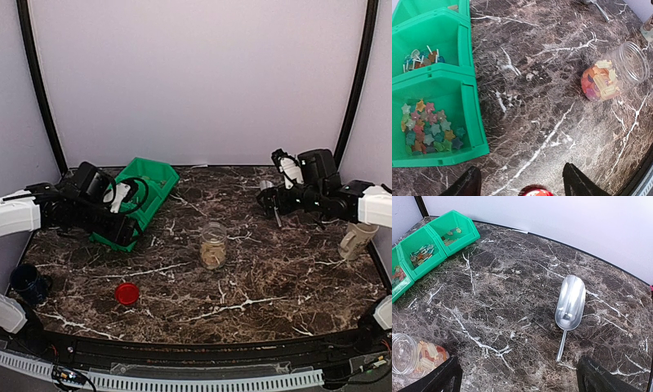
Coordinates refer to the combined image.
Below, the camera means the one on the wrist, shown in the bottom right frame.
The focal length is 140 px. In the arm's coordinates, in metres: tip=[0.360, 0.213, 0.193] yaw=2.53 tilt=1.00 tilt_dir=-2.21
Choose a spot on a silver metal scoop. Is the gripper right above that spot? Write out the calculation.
Silver metal scoop: at (569, 304)
Going straight down, the gripper lands at: (516, 369)
Offset right in the picture ≈ 0.104 m
Offset up in the picture ≈ 0.115 m
Picture right, in the arm's axes = (cos(yaw), sin(yaw)) = (cos(2.53), sin(2.53)) = (-0.819, 0.574)
Picture up, in the arm's axes = (-sin(yaw), cos(yaw)) = (-0.574, -0.819)
Move = offset right × picture right + offset up × picture up = 0.104 × (-0.819, 0.574) + 0.115 × (-0.574, -0.819) = (-0.151, -0.034) m
Target = tip + move = (0.360, 0.213) + (-0.151, -0.034) = (0.209, 0.179) m
Distance to move = √((-0.151)² + (-0.034)²) = 0.155 m
Lined up (within 0.02 m)? 0.155 ≥ 0.02, so no
